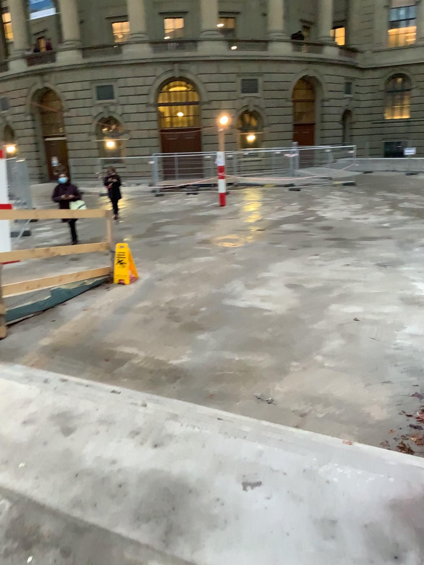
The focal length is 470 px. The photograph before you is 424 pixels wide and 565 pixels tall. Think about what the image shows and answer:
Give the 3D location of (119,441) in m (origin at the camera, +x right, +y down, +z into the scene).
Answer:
(-0.43, 0.78, 2.22)

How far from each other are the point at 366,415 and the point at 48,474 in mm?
2607

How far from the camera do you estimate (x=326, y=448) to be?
2.25 meters

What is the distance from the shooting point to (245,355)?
4.85 metres

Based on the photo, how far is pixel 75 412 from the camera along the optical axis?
8.10 feet

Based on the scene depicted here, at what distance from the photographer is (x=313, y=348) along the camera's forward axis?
4.91 meters

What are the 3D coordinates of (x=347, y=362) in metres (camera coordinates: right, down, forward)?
(1.33, 0.84, 4.59)

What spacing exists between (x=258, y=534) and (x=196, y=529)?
0.22 metres

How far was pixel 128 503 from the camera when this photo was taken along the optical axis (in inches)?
71.3

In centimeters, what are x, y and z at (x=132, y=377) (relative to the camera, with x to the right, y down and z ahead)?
(-75, 97, 450)

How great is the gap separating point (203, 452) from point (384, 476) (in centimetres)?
76

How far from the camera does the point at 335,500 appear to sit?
1.77 m

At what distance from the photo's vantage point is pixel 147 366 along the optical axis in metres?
4.72

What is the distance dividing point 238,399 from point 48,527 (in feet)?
8.17

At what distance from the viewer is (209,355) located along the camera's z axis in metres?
4.89

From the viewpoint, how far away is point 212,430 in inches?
91.0

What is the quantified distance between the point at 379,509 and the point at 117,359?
353cm
